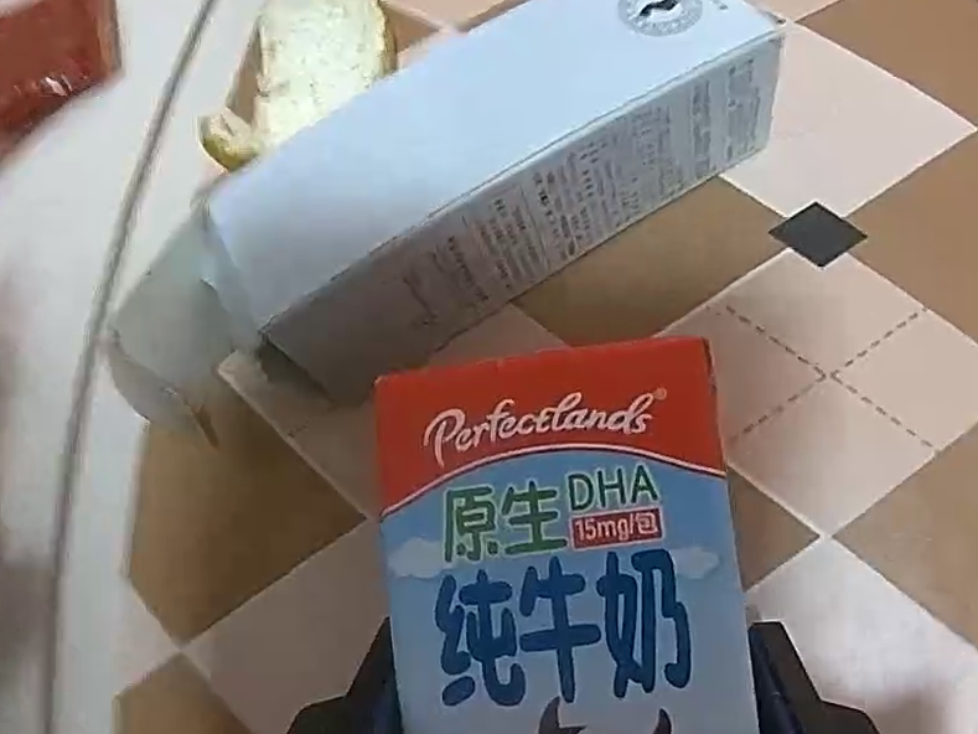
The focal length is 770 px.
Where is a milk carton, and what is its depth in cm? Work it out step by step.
Position in the image: (570, 644)
Edges: (397, 675), (745, 635)
Span in pixels = sqrt((745 - 397)^2 + (675 - 635)^2) = 350 px
Real span ≈ 4.5 cm
Distance = focal length * real span / span in pixels = 770 * 4.5 / 350 = 9.9 cm
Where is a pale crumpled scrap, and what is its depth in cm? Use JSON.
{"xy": [316, 67], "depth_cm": 15.7}
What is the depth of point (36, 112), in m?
0.176
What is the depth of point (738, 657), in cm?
9.3
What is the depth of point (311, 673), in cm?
13.2
